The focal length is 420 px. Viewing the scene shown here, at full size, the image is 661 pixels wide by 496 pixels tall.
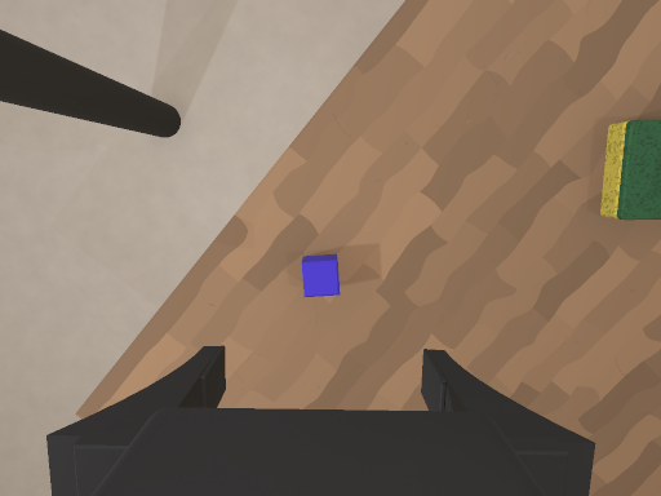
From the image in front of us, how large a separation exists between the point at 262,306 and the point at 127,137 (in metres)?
1.03

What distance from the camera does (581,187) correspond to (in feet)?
1.02

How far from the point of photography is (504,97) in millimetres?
301

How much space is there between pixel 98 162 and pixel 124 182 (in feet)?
0.28

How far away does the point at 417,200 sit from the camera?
312mm

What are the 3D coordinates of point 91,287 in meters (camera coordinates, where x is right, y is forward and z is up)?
(-0.692, 1.226, -0.114)

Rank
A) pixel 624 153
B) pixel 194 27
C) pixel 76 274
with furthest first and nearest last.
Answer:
1. pixel 76 274
2. pixel 194 27
3. pixel 624 153

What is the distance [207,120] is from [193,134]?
0.06 meters

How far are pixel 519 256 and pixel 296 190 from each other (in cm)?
17.5

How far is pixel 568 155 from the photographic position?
30.8 centimetres

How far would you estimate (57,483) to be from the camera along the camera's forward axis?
3.81 inches

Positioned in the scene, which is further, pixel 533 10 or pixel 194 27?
pixel 194 27

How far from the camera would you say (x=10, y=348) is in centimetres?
125.4

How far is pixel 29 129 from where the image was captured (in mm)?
1148

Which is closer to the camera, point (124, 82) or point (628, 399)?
point (628, 399)

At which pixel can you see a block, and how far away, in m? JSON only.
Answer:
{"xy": [320, 275], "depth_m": 0.295}

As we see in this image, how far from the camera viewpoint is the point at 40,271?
1.22 m

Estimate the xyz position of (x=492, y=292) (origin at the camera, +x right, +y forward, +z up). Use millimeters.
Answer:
(124, 325, -34)
